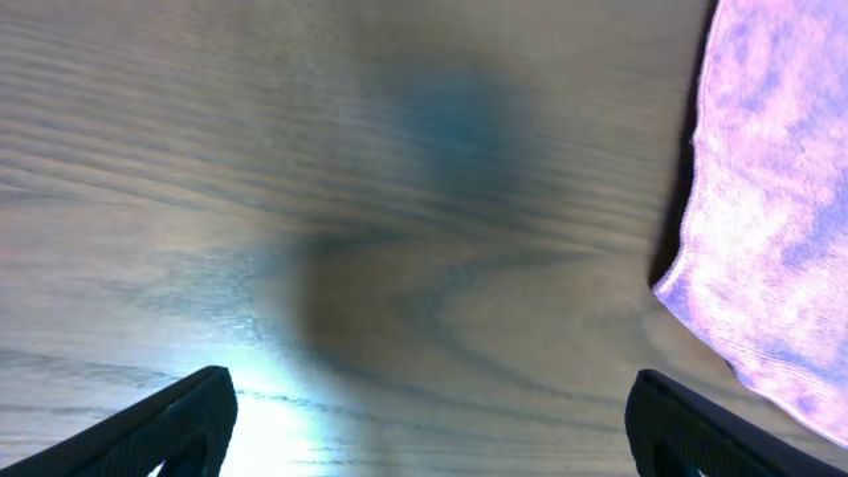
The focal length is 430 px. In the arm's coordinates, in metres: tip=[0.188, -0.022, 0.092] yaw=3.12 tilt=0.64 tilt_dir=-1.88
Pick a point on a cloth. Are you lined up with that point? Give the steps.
Cloth: at (751, 286)
Where the gripper would land if lowered vertically: (377, 345)
Error right in the image: about 0.207 m
Error up in the image: about 0.029 m
Image right, in the arm's axes = (cos(yaw), sin(yaw)) = (cos(3.12), sin(3.12)) = (-1.000, 0.022)
Image up, in the arm's axes = (-sin(yaw), cos(yaw)) = (-0.022, -1.000)
Move = error right * image right + error up * image up = 0.207 * (-1.000, 0.022) + 0.029 * (-0.022, -1.000) = (-0.208, -0.024) m
Target = tip + move = (0.188, -0.022) + (-0.208, -0.024) = (-0.020, -0.046) m
Distance to move = sqrt((-0.208)^2 + (-0.024)^2) = 0.209 m
Lined up (within 0.02 m)? 0.209 >= 0.02, so no
